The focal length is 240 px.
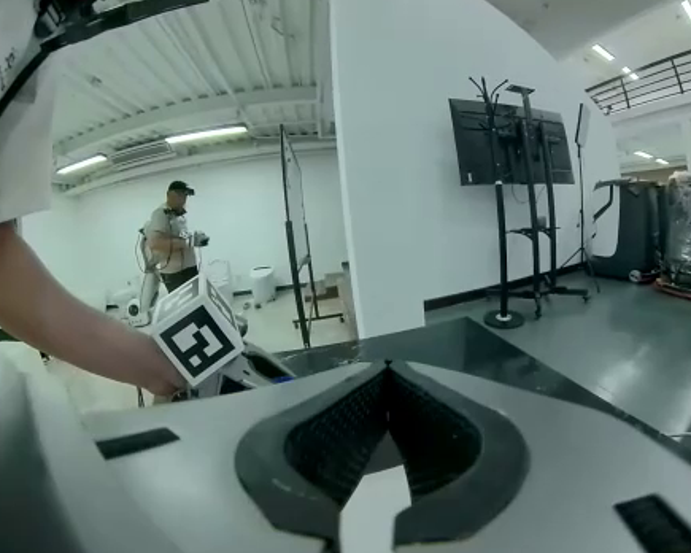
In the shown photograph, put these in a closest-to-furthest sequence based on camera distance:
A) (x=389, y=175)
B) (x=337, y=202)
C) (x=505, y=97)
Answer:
(x=389, y=175) < (x=505, y=97) < (x=337, y=202)

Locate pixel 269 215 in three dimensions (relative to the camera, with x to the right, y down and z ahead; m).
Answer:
(-1.229, -0.943, 3.715)

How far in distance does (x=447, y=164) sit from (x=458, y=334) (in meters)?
1.468

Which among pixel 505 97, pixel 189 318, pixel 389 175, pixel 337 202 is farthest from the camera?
pixel 337 202

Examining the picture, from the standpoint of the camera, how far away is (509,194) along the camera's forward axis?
4.996 ft

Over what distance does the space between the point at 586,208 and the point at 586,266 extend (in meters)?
0.619

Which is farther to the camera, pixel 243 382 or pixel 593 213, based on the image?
pixel 593 213

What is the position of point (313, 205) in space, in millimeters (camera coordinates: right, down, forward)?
(-525, -1111, 3727)

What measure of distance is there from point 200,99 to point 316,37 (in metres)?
1.762

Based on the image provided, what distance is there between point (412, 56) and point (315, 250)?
9.723 feet

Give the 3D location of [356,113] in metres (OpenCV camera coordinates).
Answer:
(0.021, -0.545, 0.697)

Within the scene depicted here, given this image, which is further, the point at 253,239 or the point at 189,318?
the point at 253,239

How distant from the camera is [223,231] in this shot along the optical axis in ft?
12.050

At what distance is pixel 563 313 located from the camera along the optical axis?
4.245ft

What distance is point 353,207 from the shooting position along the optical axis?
0.757 meters

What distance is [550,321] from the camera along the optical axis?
1.262 metres

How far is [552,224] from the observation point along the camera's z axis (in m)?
1.358

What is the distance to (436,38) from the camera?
1.264 m

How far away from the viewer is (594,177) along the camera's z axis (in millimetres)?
1607

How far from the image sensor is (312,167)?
11.966ft

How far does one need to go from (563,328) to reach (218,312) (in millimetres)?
1789

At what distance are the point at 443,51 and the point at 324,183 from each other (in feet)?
8.669

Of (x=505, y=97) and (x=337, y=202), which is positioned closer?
(x=505, y=97)
